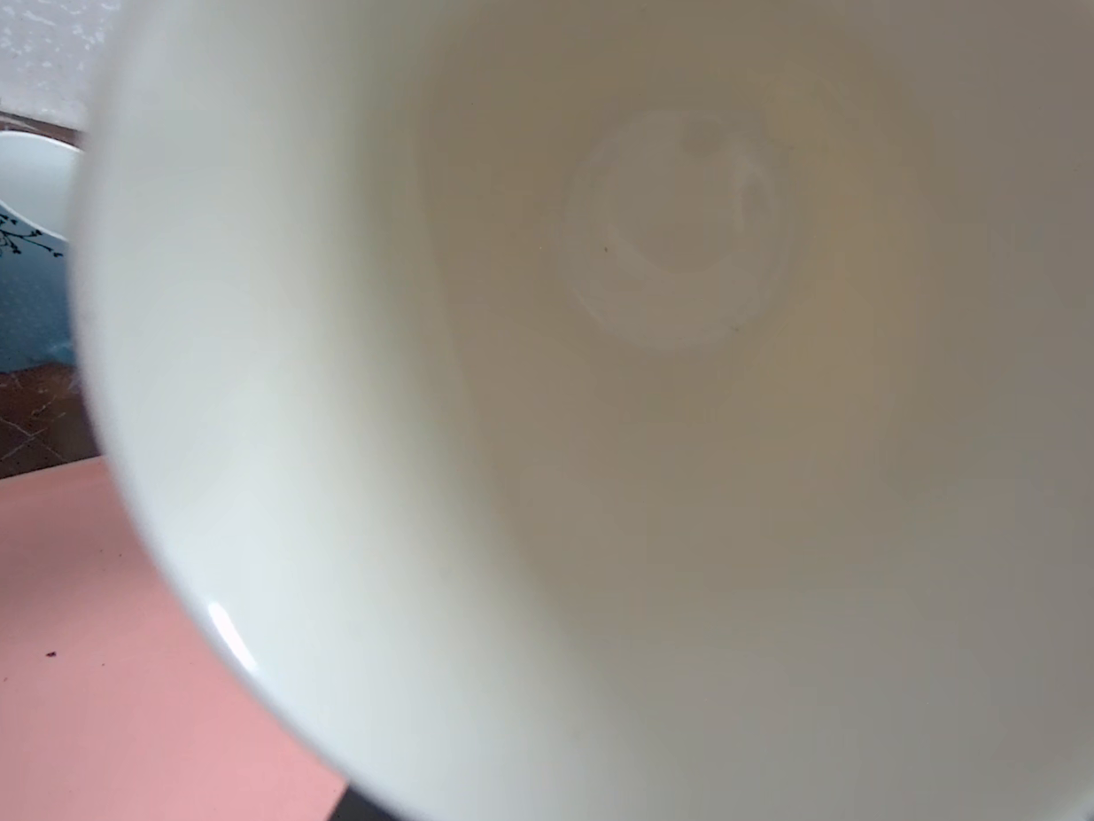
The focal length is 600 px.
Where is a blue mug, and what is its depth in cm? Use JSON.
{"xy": [9, 323], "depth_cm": 30.7}
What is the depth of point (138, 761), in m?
0.257
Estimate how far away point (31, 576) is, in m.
0.274
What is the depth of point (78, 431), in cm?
33.8
